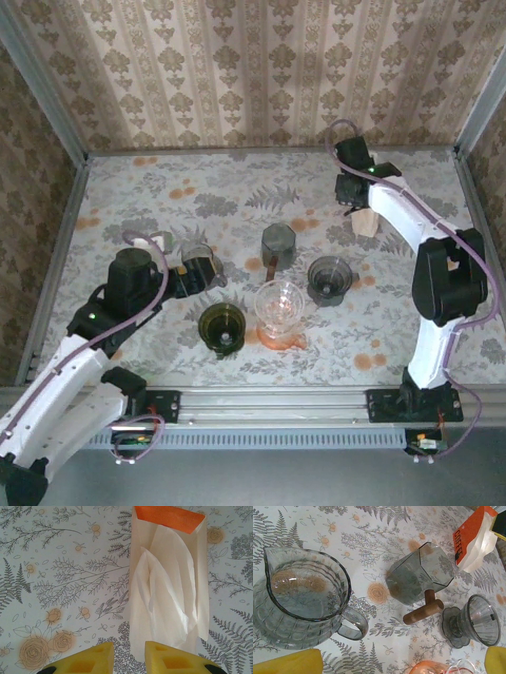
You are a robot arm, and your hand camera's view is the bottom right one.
Query: distance from fingertips to the wooden handle near (422, 612)?
Result: 0.200m
Query: distance from fingertips to the funnel-shaped grey dripper near (477, 624)?
Result: 0.357m
